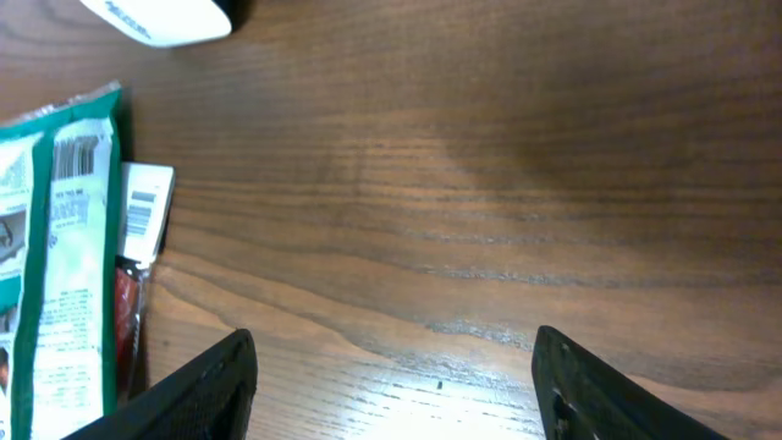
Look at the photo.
Seen from the hand camera, aiming at the packet at (64, 390) calls for a shift down.
For the fingertips to be even with the packet at (64, 390), the arm must advance 4.1 inches.
The arm's lateral step to align the jaws with the packet at (64, 390) is 8.0 inches to the left.
